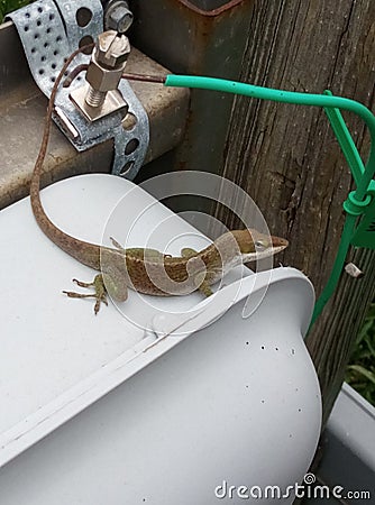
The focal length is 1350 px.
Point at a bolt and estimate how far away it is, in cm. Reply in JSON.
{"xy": [106, 66], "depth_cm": 47.0}
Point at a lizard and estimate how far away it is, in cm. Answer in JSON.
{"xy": [145, 260], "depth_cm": 47.4}
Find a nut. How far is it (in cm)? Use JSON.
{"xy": [111, 49], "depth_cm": 46.6}
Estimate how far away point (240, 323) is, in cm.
42.9
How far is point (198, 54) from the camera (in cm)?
51.0
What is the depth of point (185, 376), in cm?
41.4
